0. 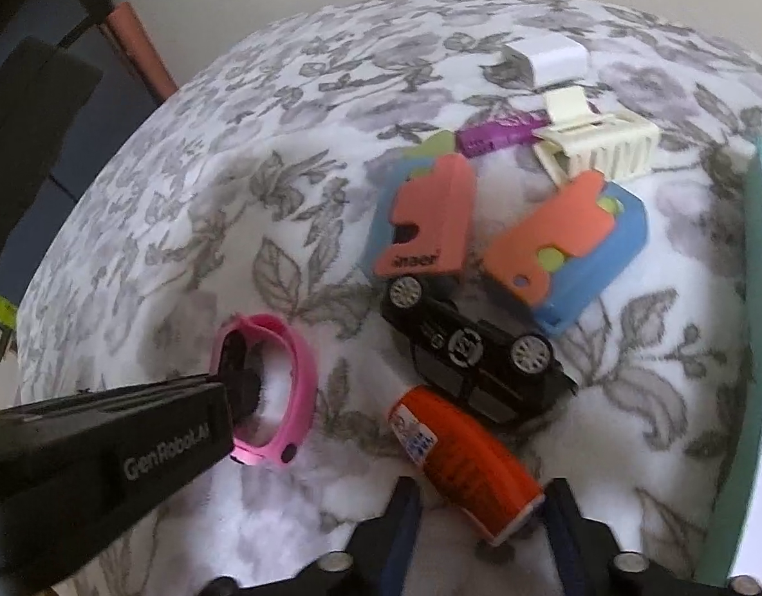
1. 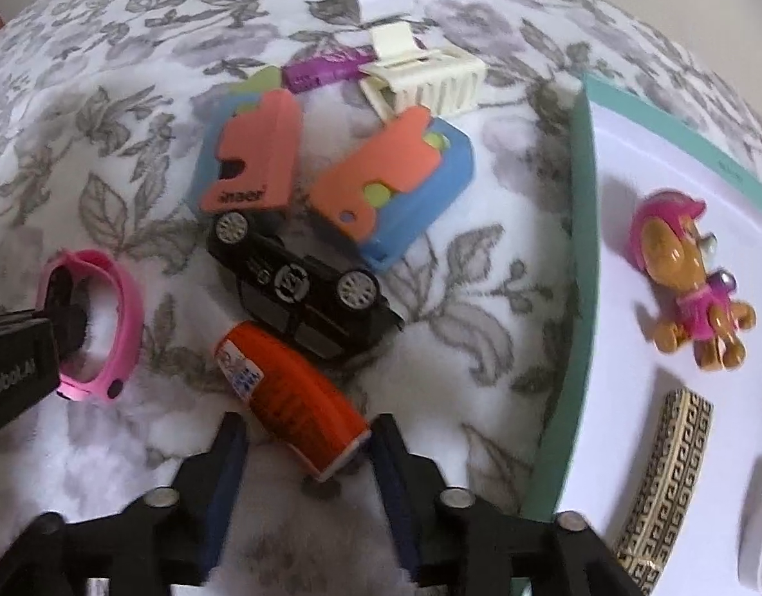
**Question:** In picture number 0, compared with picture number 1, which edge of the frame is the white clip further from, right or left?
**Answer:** left

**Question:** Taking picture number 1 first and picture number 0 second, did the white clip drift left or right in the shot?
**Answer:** right

